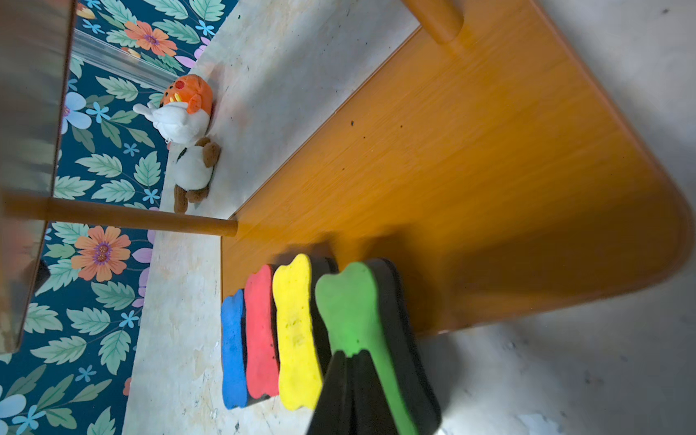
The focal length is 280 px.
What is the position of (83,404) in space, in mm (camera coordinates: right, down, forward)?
(-519, 340, 544)

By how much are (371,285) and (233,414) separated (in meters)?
0.21

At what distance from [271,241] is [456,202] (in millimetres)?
149

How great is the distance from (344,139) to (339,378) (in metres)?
0.13

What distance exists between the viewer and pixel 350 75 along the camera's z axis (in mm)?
193

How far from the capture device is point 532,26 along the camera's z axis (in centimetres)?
10.8

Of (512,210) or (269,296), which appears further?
(269,296)

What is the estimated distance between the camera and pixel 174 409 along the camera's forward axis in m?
0.34

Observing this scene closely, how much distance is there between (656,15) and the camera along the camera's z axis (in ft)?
0.29

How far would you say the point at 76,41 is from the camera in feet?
1.77

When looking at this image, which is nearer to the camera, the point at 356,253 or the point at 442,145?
the point at 442,145

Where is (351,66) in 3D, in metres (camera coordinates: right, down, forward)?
(0.002, -0.101, 0.195)

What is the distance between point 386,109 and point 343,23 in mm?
101

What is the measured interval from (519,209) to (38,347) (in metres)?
0.78

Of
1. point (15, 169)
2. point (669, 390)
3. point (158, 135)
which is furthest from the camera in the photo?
point (158, 135)

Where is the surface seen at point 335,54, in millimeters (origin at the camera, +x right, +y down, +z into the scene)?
(-10, -118, 210)

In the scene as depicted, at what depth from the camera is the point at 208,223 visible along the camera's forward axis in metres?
0.25

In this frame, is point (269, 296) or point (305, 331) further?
point (269, 296)

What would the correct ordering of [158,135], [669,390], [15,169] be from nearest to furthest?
[669,390] → [15,169] → [158,135]

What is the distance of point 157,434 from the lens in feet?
1.22

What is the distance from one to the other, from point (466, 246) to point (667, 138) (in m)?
0.07

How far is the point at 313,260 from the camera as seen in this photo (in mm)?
156

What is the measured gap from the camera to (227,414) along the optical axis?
0.25 metres
